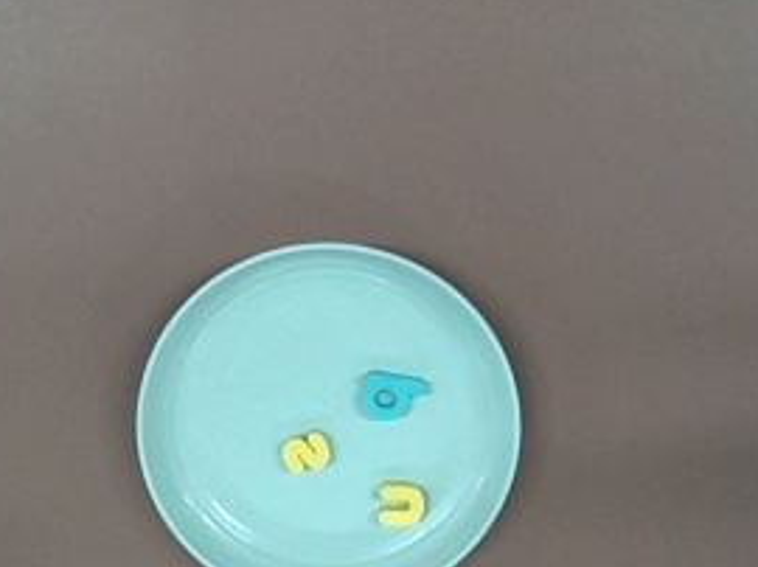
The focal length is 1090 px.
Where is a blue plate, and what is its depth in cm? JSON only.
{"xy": [327, 411], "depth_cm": 58.2}
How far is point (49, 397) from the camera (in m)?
0.590
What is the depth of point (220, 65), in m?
0.545
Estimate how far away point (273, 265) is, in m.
0.552
